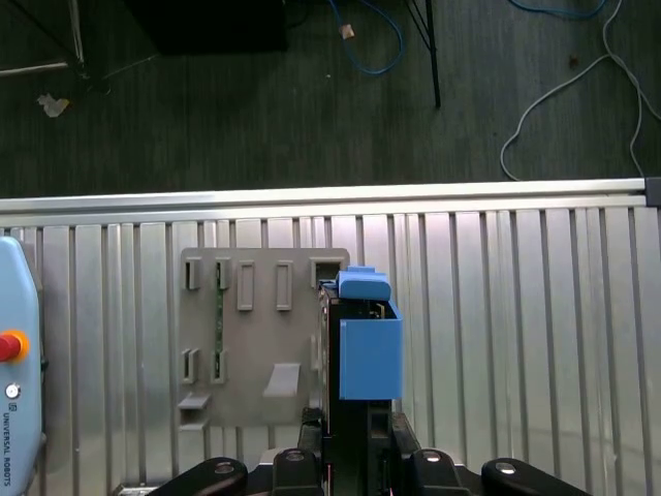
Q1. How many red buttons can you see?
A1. I can see one red button.

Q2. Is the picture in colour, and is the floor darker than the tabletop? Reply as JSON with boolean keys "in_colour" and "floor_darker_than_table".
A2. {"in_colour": true, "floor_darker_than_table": true}

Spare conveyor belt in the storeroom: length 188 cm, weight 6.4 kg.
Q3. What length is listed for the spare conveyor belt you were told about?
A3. 188 cm

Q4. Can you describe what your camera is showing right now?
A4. My black gripper, with a blue part at its front, is over a ribbed metal table that holds a grey slotted plate, with a light blue control pendant at the left and a dark floor with cables beyond.

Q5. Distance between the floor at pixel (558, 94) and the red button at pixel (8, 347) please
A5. 63.7 inches.

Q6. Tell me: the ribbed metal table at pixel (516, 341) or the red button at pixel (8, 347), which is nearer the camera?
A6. The red button.

